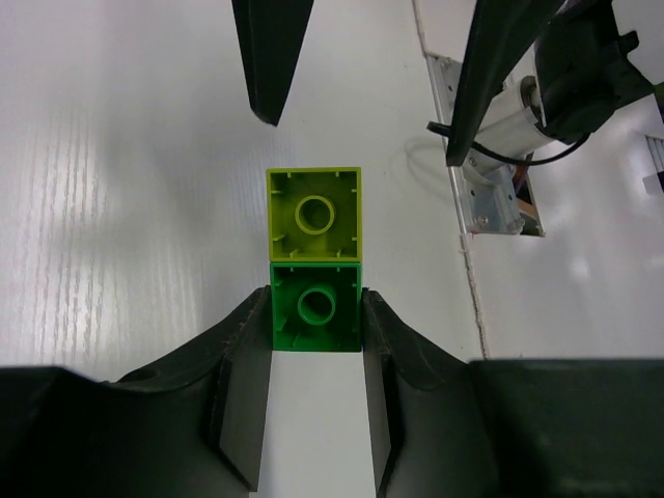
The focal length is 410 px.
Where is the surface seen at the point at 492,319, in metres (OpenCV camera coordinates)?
(0.148, 0.066, 0.384)

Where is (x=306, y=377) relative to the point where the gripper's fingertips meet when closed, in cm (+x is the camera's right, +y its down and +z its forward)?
(-1.3, 6.8, 12.8)

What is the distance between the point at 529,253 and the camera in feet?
1.447

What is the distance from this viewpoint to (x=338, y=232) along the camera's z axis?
0.463ft

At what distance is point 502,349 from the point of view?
1.249 ft

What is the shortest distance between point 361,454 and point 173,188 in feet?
0.728

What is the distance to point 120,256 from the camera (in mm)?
238

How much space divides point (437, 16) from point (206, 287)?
0.416 metres

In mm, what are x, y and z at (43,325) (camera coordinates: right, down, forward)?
(-154, 40, 211)

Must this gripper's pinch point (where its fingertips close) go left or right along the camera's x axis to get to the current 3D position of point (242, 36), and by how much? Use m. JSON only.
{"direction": "left", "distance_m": 0.024}

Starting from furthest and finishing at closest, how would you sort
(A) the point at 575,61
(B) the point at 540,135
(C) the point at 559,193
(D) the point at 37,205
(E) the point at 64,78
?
(C) the point at 559,193 > (B) the point at 540,135 > (A) the point at 575,61 > (E) the point at 64,78 > (D) the point at 37,205

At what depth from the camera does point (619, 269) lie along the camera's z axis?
0.535 m

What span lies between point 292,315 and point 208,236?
14.4 cm

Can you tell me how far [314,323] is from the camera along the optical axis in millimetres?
140

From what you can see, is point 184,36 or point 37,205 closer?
point 37,205

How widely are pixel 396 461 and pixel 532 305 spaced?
1.318 feet

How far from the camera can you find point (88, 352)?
21.8 centimetres

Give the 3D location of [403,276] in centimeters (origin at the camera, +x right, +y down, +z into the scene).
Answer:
(5.7, 2.3, 34.3)

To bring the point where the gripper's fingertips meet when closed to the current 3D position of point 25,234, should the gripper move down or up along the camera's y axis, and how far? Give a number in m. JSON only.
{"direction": "up", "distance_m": 0.026}

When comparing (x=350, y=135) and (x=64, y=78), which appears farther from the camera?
(x=350, y=135)

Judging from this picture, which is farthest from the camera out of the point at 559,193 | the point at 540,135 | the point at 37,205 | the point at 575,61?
the point at 559,193

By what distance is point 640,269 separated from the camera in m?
0.567

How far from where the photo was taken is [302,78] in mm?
344

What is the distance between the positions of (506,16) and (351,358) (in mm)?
242

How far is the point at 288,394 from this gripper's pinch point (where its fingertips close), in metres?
0.143

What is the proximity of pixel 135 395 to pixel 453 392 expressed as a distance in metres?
0.035

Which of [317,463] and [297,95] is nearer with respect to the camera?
[317,463]
